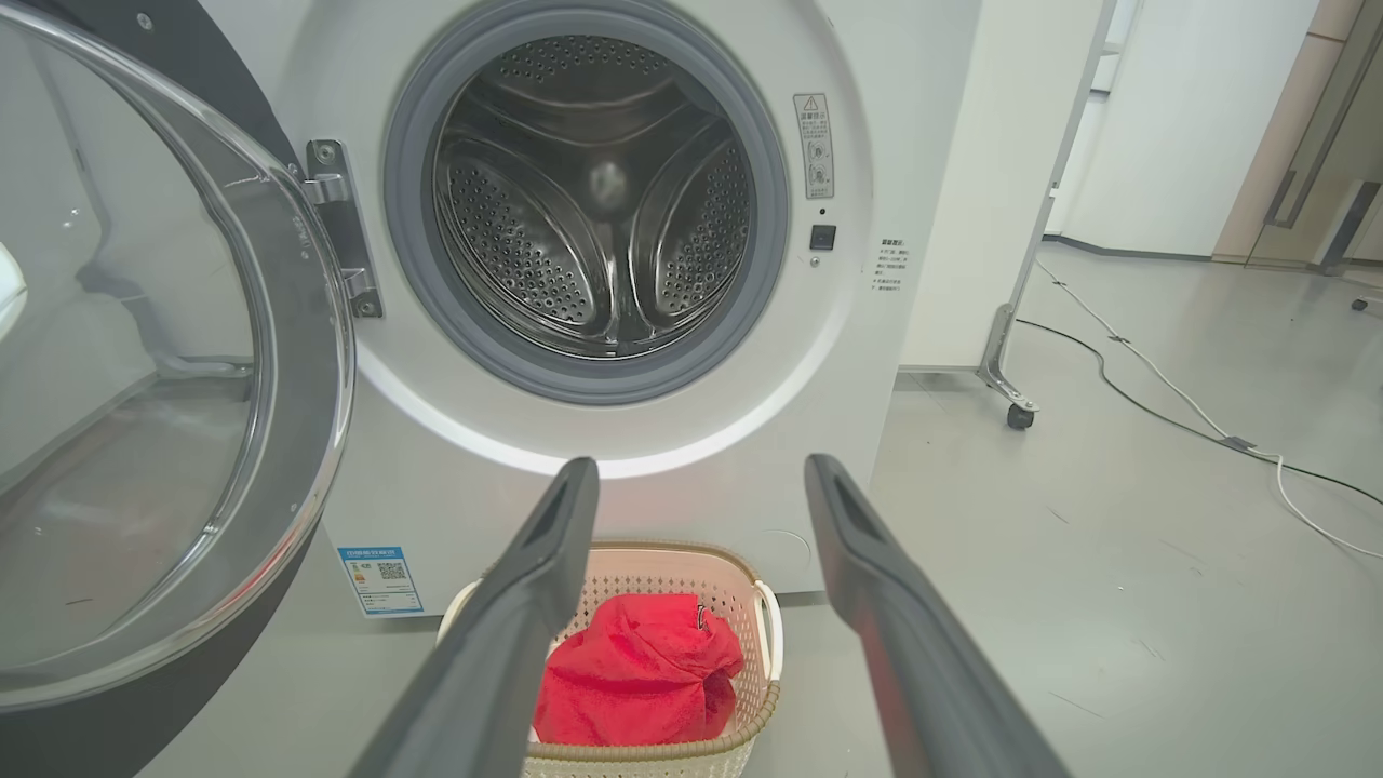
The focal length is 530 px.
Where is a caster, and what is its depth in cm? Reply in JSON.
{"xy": [1020, 417], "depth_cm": 112.6}
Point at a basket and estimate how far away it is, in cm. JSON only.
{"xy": [645, 568], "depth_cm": 56.5}
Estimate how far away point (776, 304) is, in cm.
47.7
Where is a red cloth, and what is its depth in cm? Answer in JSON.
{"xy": [641, 671], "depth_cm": 48.4}
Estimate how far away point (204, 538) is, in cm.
28.6
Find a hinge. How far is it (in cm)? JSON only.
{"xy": [329, 187], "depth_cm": 38.0}
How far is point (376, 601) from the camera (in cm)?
59.6
